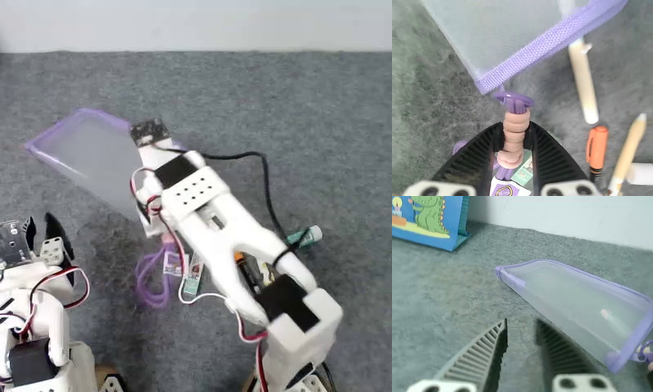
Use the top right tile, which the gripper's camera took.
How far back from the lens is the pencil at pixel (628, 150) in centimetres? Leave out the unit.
17.6

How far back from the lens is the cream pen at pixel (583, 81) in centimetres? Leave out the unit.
16.1

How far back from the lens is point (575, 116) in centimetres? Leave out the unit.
17.8

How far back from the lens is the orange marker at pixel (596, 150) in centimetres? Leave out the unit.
17.6

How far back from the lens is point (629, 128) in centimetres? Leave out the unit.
17.9

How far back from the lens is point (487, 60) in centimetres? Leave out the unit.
16.6

